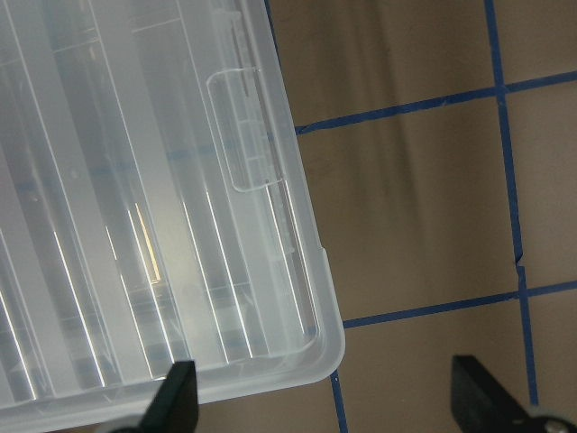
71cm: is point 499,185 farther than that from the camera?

no

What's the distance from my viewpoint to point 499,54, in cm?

about 45.6cm

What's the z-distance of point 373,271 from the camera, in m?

about 0.501m

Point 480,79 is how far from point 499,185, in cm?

about 12.0cm

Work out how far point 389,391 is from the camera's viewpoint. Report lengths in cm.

about 52.5cm

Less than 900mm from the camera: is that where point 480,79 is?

yes

